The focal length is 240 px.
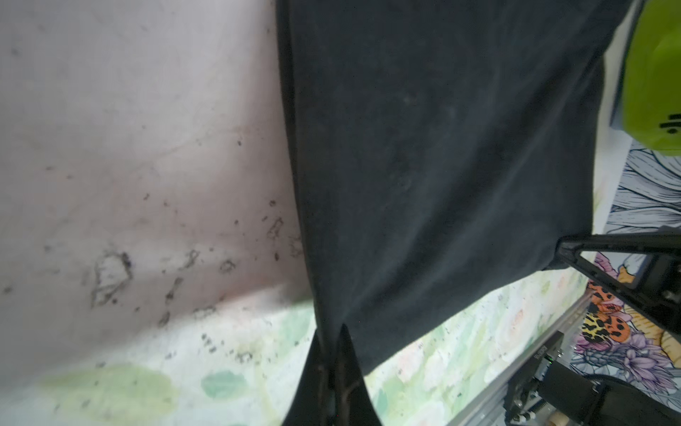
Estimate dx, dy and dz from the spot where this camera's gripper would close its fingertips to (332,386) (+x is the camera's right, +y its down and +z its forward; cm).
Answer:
(0.1, -0.4, -2.7)

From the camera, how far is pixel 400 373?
0.191 meters

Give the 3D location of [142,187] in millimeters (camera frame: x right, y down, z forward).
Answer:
(-64, -5, 80)

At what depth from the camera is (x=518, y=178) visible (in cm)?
18.1

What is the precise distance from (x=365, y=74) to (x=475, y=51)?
0.066 m

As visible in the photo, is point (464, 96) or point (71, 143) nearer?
point (71, 143)

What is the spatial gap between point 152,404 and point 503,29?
0.235 metres

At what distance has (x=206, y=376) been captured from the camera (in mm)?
107

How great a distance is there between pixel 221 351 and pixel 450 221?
13.3cm

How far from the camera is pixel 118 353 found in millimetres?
87

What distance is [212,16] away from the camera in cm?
8.0

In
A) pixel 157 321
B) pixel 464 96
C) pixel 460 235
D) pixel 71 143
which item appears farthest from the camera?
pixel 460 235

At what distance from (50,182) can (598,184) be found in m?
0.594

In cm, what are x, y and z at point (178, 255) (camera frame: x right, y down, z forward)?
(-5.8, 1.8, 9.0)

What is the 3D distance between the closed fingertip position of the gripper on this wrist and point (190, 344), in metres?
0.059

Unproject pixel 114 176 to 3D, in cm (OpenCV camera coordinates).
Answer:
(-6.9, -0.8, 7.6)

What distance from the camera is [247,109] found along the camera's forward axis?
0.091m

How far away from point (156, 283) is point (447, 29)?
156mm

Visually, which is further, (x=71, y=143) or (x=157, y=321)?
(x=157, y=321)

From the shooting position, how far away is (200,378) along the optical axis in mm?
105

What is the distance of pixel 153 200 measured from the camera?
8.2cm

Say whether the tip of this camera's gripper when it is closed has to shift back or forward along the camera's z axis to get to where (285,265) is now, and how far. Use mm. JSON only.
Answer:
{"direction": "forward", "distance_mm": 21}

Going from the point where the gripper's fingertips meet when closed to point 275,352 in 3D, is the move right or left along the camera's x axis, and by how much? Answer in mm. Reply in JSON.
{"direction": "left", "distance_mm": 28}

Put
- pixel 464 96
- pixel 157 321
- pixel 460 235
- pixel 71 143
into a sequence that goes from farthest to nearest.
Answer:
pixel 460 235 > pixel 464 96 > pixel 157 321 > pixel 71 143

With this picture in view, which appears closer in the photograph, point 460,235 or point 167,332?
point 167,332

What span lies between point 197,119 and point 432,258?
13.1 cm

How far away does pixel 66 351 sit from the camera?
0.259 feet
